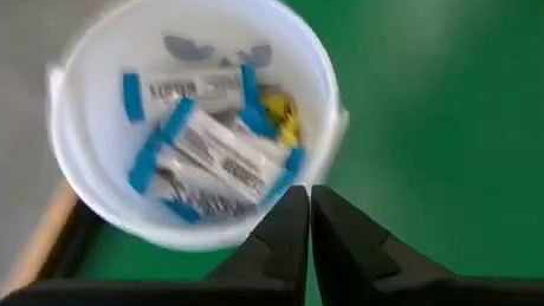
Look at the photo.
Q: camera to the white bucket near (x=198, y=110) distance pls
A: Roughly 24.9 centimeters
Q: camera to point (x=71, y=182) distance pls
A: Roughly 18.6 centimeters
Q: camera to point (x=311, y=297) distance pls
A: Roughly 27.7 centimeters
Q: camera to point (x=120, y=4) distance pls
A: Roughly 21.0 centimeters
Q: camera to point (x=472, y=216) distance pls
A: Roughly 29.1 centimeters
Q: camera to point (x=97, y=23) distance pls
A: Roughly 20.7 centimeters
